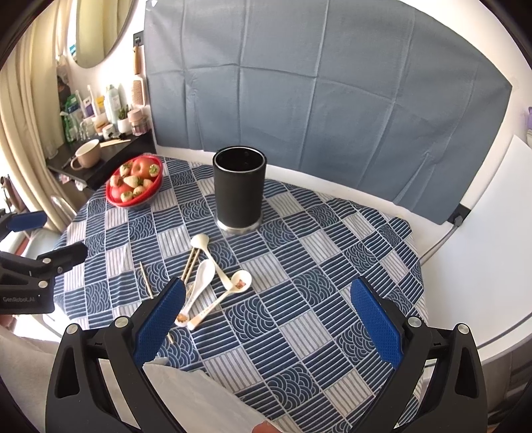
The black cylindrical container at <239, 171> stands 6 inches high.
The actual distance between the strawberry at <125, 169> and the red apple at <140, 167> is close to 2 inches.
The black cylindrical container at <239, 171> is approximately 4 inches in width.
